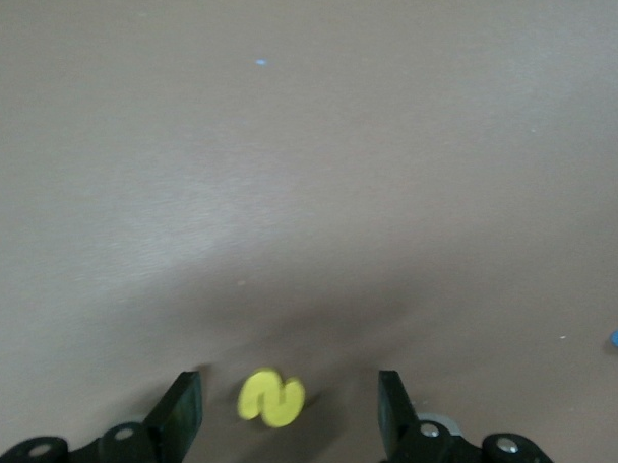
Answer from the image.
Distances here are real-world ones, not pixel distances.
| the spot at pixel <429, 100> to the spot at pixel <428, 151> dist | 25 mm |
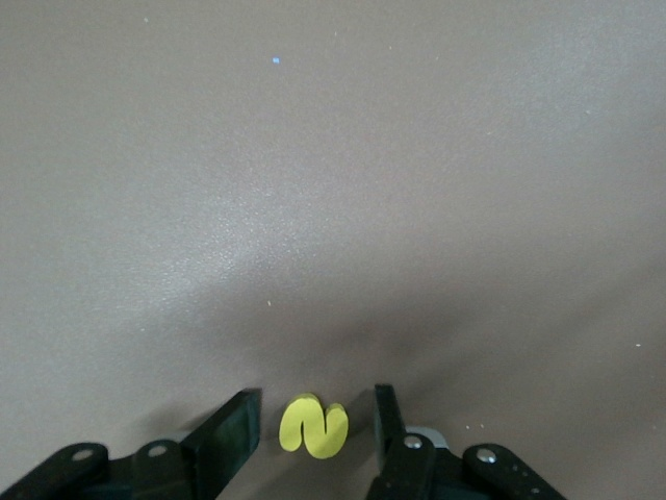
| the spot at pixel <567, 168> to the spot at pixel <28, 396> dist | 229 mm |
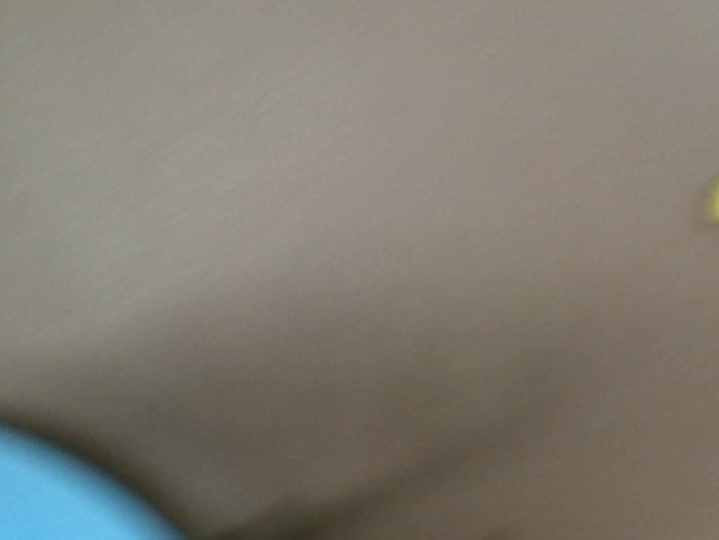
| the spot at pixel <327, 322> to the spot at pixel <292, 505> dist | 52 mm |
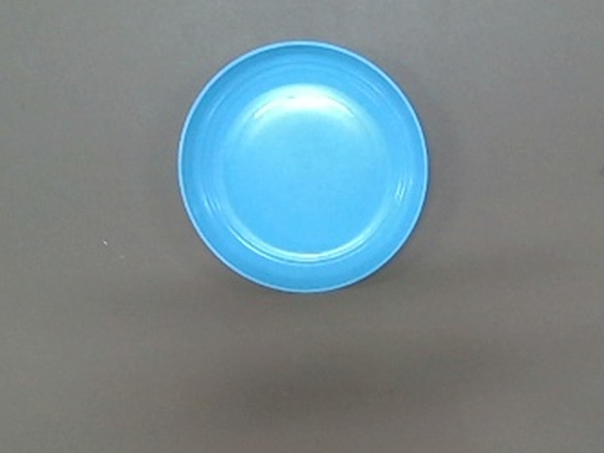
| the spot at pixel <223, 192> to the spot at pixel <463, 179> dist | 199 mm |
